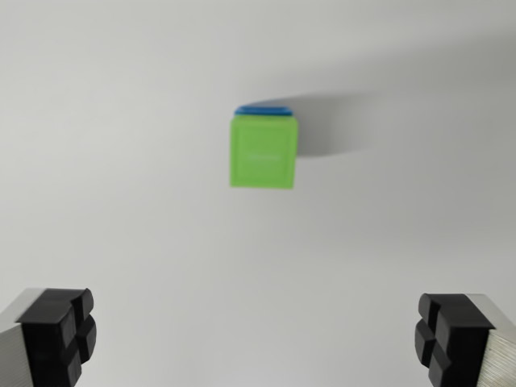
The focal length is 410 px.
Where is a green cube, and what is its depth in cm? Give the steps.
Location: (264, 140)
Edge pixels: (231, 150), (296, 152)
Size in pixels = √((296 - 231)² + (152 - 150)²) = 65 px
Real size ≈ 5.2 cm
Depth = focal length · real size / size in pixels = 410 · 5.2 / 65 = 32.8 cm
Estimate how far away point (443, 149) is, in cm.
42.7
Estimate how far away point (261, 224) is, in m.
0.45
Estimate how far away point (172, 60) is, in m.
0.40
